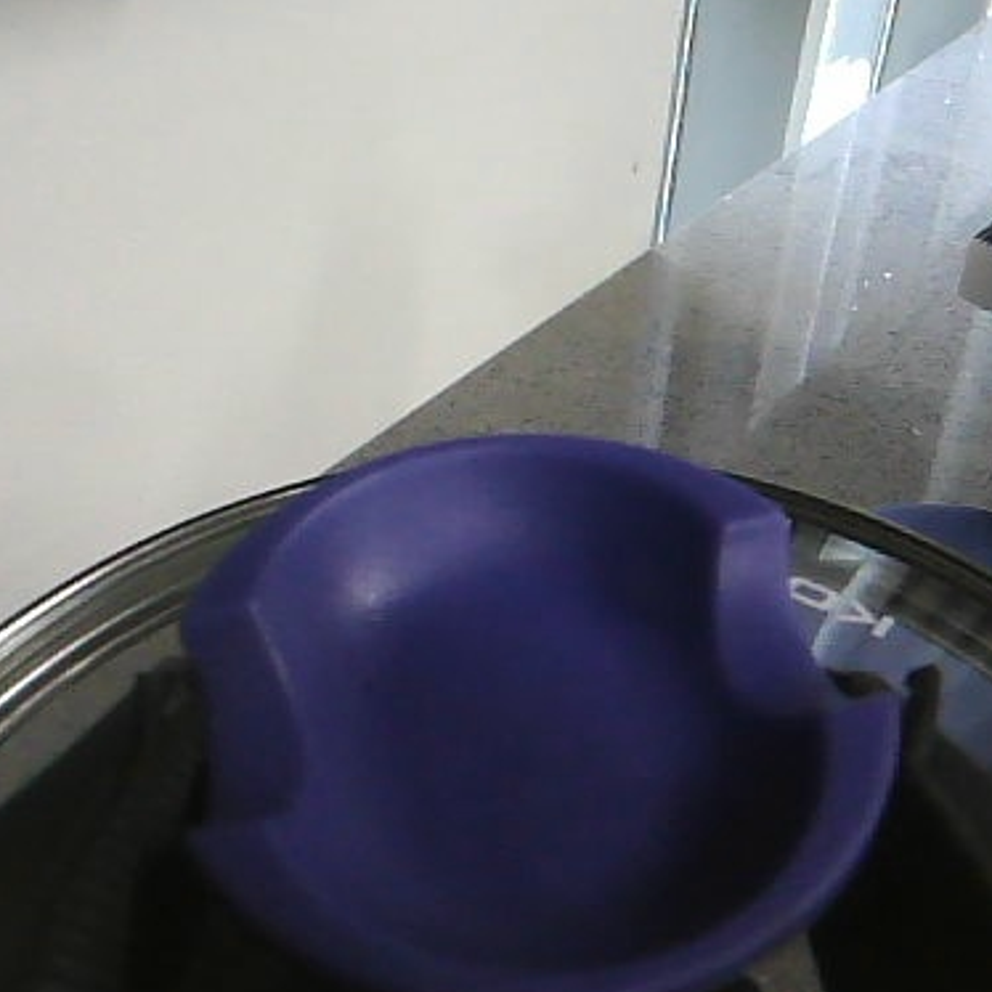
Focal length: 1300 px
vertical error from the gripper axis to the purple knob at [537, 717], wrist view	Up 1 cm
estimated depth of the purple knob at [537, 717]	10 cm
